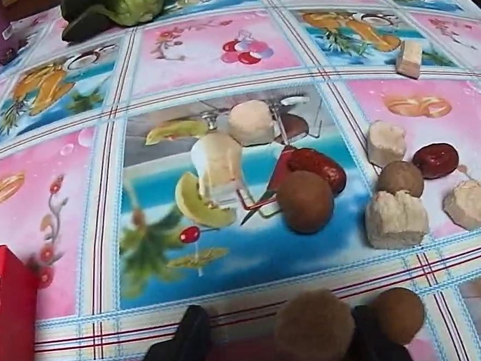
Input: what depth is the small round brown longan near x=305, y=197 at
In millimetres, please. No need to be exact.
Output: 132 mm
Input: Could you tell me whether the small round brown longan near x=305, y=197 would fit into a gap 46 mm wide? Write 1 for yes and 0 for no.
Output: 1
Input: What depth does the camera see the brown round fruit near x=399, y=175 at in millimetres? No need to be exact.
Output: 140 mm
